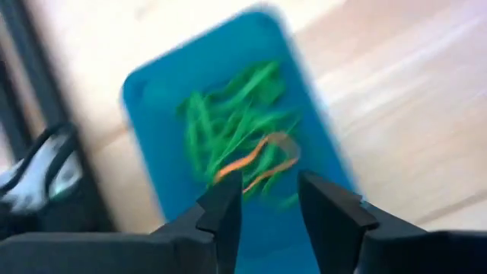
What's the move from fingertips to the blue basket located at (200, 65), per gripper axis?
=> 1.8 in left, 1.7 in up, 4.2 in forward
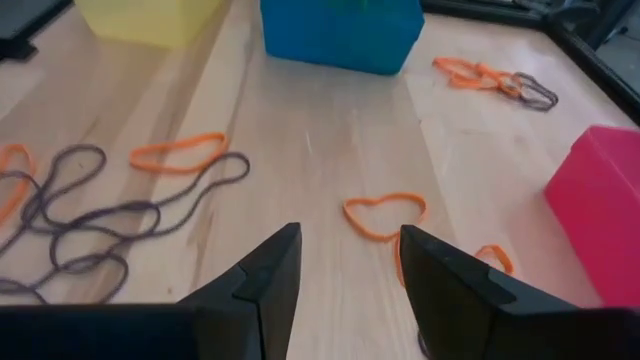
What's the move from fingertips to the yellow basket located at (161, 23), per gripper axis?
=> 7.2 in left, 3.7 in up, 11.3 in forward
